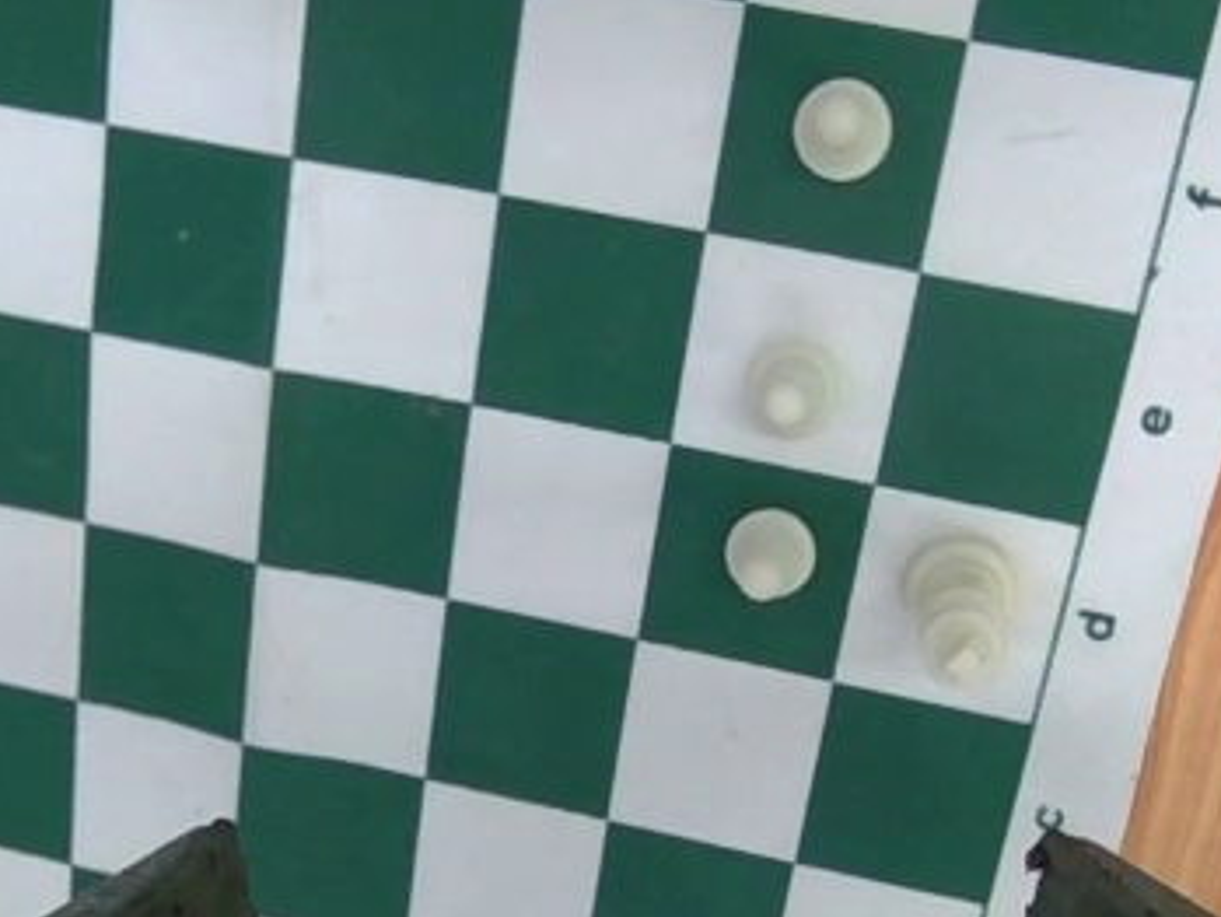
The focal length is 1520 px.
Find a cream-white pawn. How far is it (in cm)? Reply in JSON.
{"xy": [960, 579], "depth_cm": 26.8}
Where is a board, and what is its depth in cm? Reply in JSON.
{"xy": [166, 229], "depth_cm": 27.4}
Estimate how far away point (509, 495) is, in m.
0.28
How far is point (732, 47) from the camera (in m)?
0.25
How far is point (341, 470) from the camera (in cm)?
28.2
